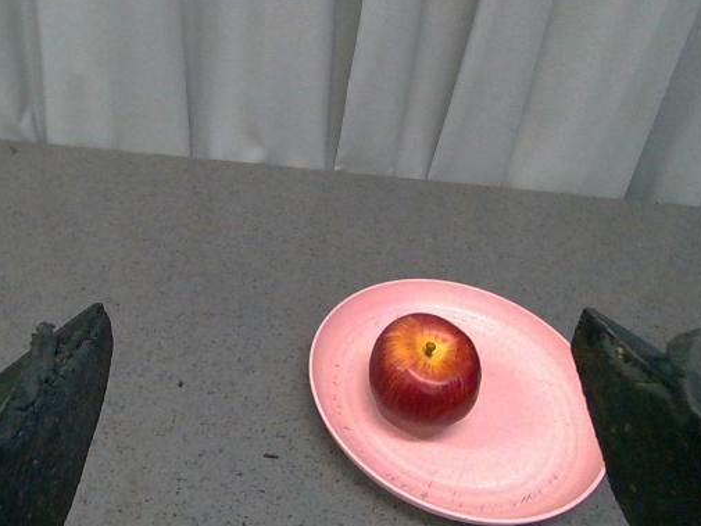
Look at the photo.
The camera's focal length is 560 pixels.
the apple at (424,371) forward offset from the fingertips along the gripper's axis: 19.7cm.
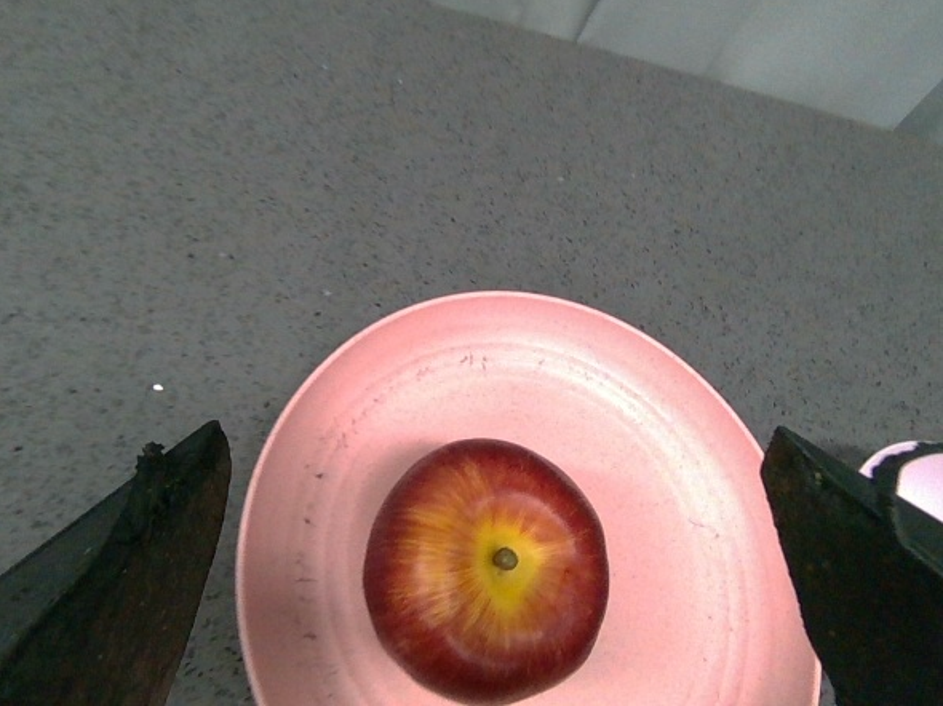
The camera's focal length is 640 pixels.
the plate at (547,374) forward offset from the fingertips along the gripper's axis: 16.7cm.
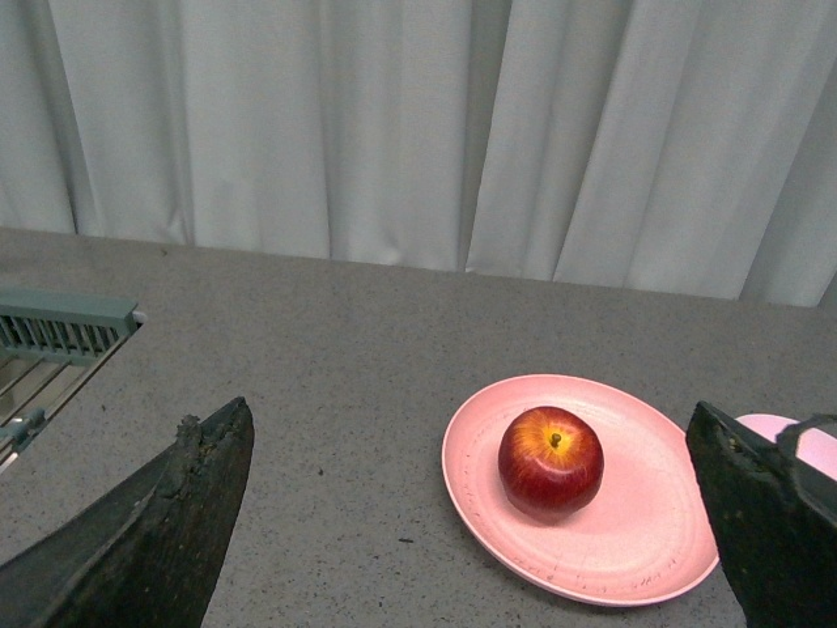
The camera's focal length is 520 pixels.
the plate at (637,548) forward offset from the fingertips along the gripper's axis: 17.5cm.
